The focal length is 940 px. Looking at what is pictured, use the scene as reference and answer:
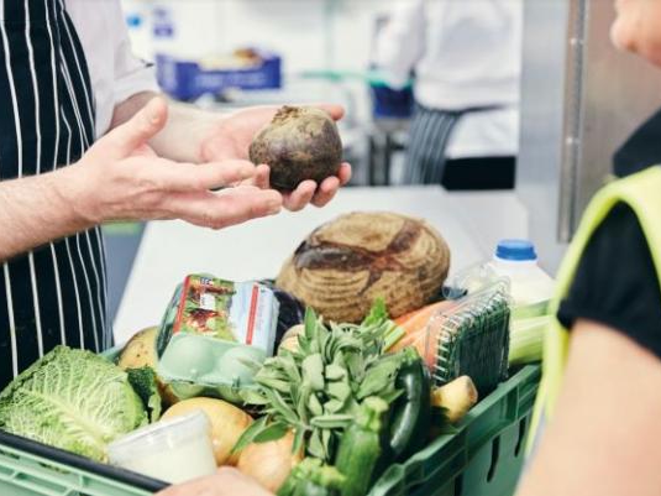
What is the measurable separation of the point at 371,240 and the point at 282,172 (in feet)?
0.47

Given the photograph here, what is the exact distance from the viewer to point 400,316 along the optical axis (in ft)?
3.78

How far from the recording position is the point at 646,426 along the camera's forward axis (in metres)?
0.58

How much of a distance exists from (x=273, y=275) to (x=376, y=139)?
3.01 m

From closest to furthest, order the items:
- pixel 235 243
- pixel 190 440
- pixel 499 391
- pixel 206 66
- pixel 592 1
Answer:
pixel 190 440 → pixel 499 391 → pixel 592 1 → pixel 235 243 → pixel 206 66

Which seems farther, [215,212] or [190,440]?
[215,212]

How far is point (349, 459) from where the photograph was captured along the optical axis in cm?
79

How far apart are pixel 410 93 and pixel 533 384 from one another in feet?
12.5

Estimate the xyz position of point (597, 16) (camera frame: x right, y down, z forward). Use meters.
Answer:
(0.47, -0.41, 1.65)

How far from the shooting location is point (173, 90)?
182 inches

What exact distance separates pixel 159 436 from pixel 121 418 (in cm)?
10

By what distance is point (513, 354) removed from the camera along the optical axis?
1060mm

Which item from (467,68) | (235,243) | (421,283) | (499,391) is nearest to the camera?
(499,391)

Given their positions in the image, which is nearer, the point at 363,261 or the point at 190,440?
the point at 190,440

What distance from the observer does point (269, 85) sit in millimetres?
4722

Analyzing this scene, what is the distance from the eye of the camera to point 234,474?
78cm

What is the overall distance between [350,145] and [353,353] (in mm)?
3617

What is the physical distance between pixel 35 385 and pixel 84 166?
267mm

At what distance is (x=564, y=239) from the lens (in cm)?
179

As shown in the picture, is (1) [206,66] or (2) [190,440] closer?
(2) [190,440]

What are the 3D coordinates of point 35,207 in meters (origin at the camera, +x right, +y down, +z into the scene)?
(-0.35, -0.05, 1.10)

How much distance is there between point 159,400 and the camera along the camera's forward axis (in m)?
0.97

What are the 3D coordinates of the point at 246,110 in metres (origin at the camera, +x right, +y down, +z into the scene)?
(-0.13, -0.21, 1.44)
